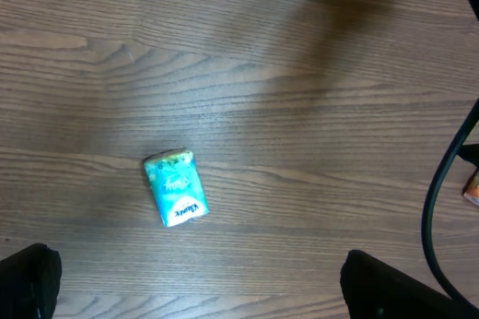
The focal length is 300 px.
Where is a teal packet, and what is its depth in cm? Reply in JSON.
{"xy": [171, 170], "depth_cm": 31.0}
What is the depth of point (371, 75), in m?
0.372
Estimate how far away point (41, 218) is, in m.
0.321
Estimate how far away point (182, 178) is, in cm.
31.2
